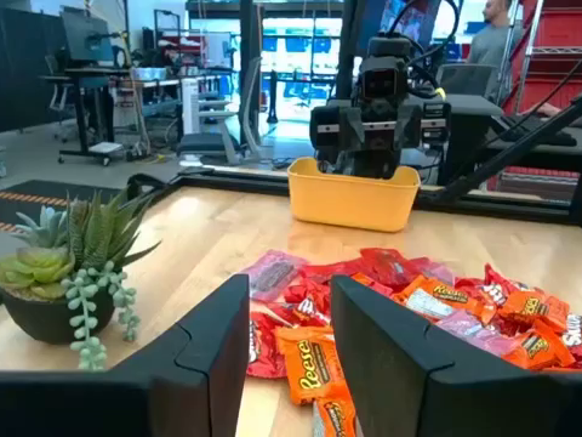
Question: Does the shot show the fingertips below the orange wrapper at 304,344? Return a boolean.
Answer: False

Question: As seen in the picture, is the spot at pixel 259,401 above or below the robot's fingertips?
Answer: Below

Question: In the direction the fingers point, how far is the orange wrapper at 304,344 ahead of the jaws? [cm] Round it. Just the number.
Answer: 17

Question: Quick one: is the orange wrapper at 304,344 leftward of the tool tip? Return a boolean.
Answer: False

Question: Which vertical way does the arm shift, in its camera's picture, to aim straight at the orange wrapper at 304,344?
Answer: down

